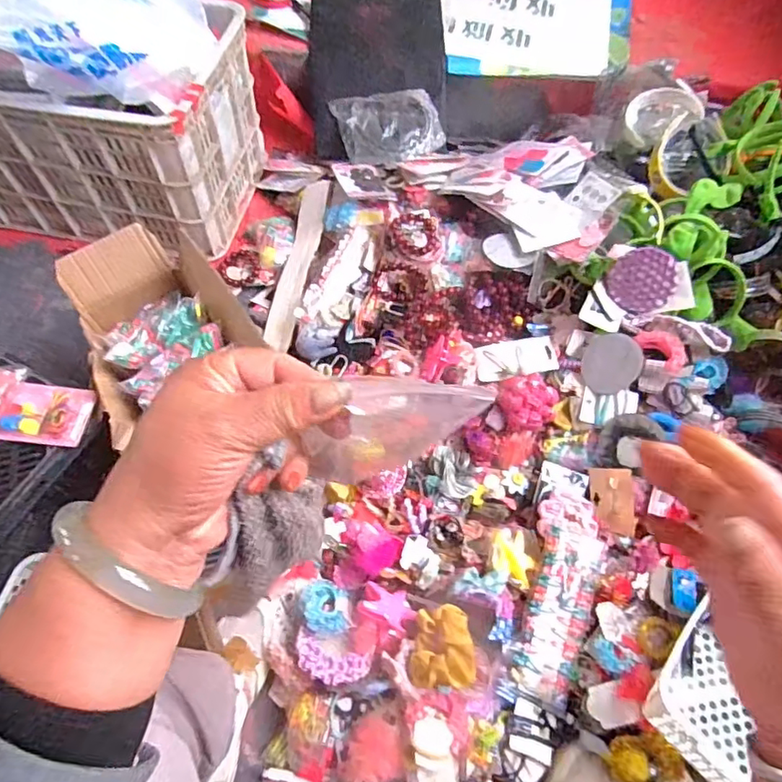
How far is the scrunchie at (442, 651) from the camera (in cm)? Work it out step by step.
Edges: (447, 603), (447, 687)
Actual size ~ 10.3 cm
Size in the image = 687 - 603 = 84 px
Focal length ~ 550 px
Depth = focal length * actual size / size in the image = 550 * 10.3 / 84 = 67.4 cm
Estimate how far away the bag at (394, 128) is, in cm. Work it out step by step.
Edges: (337, 127), (442, 127)
Actual size ~ 21.0 cm
Size in the image = 442 - 337 = 105 px
Depth = focal length * actual size / size in the image = 550 * 21.0 / 105 = 110.0 cm
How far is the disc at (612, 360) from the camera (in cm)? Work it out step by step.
Edges: (580, 364), (643, 364)
Actual size ~ 9.6 cm
Size in the image = 643 - 580 = 63 px
Depth = focal length * actual size / size in the image = 550 * 9.6 / 63 = 83.8 cm
